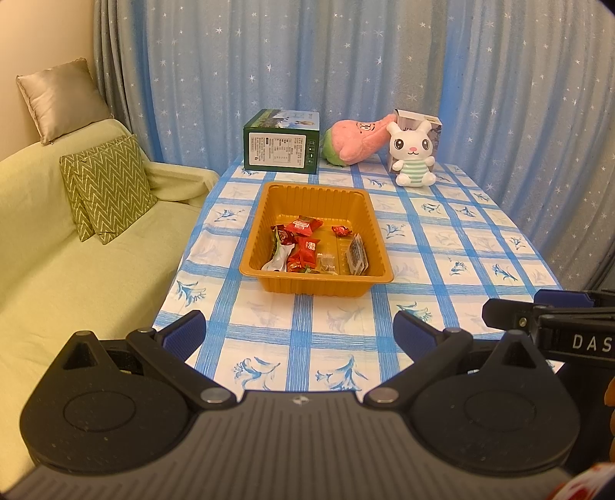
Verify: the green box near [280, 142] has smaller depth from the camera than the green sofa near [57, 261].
Yep

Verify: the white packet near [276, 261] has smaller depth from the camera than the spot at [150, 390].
Nope

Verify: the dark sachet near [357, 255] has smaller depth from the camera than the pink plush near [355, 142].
Yep

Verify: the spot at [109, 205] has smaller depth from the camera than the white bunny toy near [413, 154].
Nope

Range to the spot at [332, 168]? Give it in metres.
0.827 m from the camera.

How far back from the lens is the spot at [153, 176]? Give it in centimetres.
Roughly 125.6 cm from the viewpoint.

